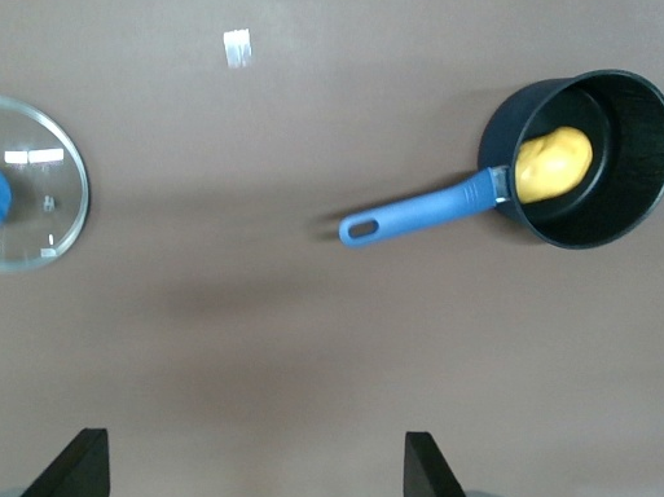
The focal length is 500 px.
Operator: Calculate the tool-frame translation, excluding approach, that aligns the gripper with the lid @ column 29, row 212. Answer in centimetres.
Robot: You'd move 25.5 cm to the left and 7.0 cm up.
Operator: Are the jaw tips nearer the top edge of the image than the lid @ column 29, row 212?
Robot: No.
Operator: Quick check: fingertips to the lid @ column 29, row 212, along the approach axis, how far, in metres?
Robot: 0.347 m from the fingertips.
